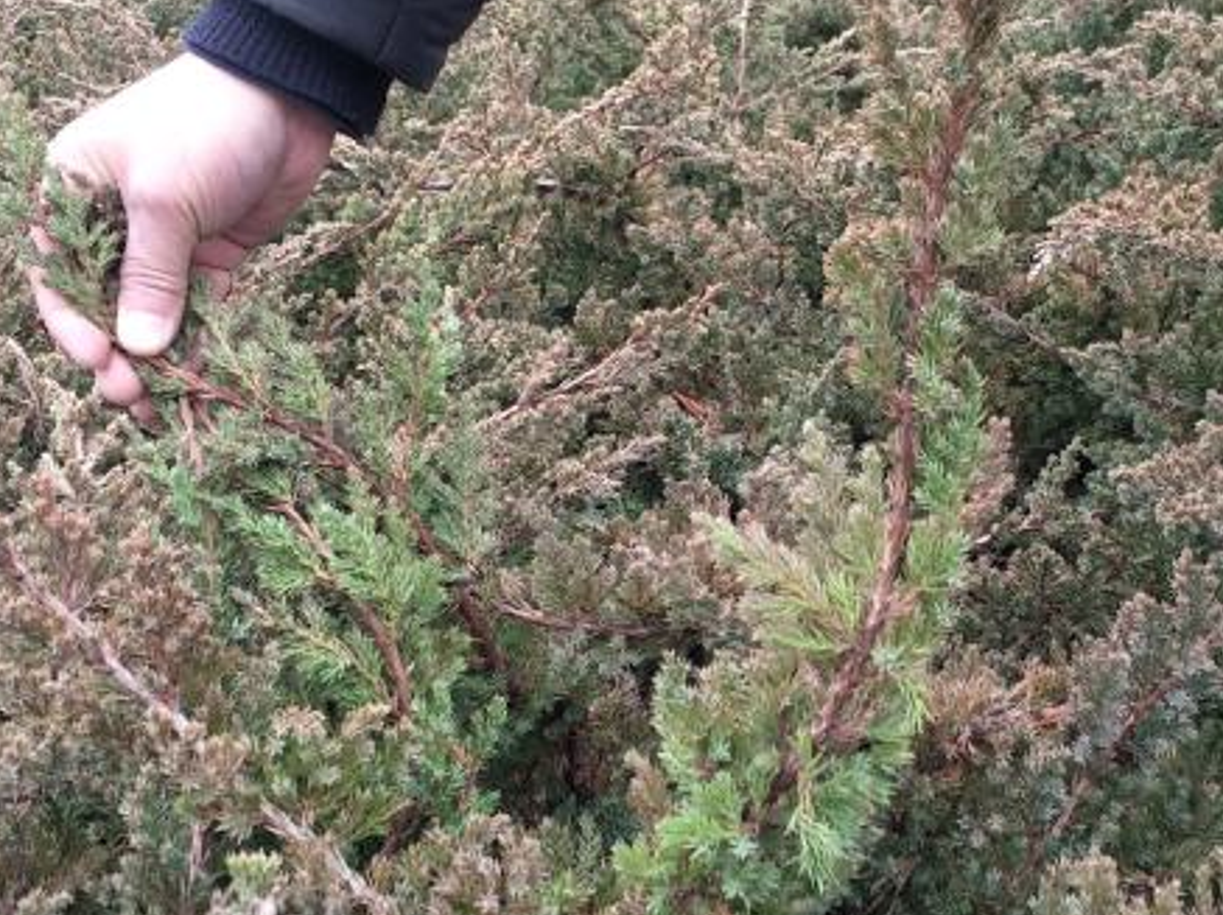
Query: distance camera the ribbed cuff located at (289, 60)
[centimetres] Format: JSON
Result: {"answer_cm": 100.6}
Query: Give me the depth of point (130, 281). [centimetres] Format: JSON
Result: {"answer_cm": 97.8}
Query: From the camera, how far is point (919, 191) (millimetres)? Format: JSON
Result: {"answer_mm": 853}
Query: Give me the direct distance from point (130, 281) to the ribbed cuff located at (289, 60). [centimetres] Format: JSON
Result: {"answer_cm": 12.1}
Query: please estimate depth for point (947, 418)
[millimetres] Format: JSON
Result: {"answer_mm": 886}
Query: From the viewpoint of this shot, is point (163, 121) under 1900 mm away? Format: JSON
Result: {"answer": true}
